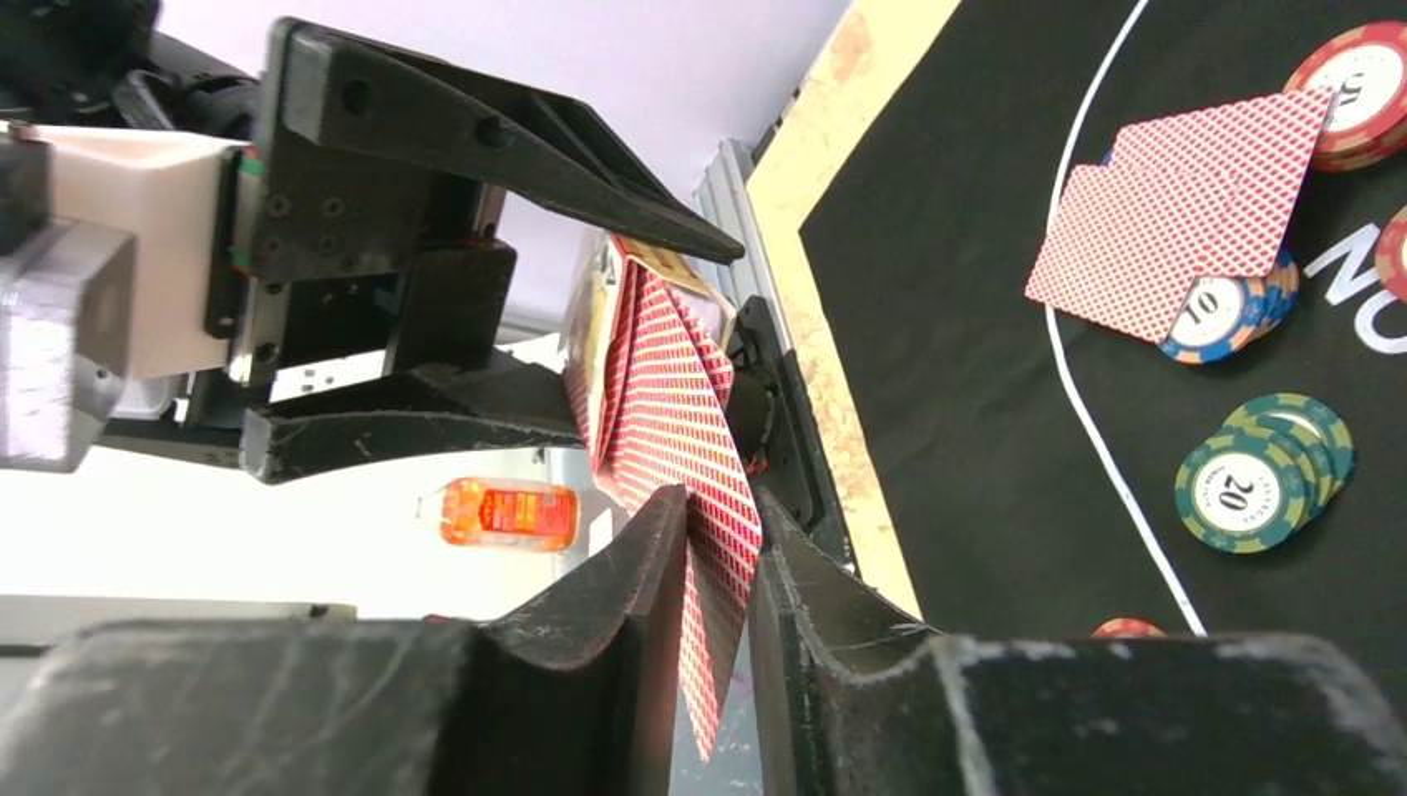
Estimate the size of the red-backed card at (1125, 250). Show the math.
True span ~ 6.4 cm
Endpoints: (1096, 322), (1158, 170)
Span in pixels = sqrt((1158 - 1096)**2 + (322 - 170)**2) = 164 px
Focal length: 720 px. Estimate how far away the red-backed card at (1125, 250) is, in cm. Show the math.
Distance from the camera = focal length * true span / span in pixels = 720 * 6.4 / 164 = 28.1 cm
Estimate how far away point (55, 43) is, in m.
0.18
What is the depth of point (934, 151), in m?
0.42
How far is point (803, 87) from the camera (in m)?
0.62
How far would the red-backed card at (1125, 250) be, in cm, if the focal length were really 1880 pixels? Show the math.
Distance from the camera = focal length * true span / span in pixels = 1880 * 6.4 / 164 = 73.4 cm
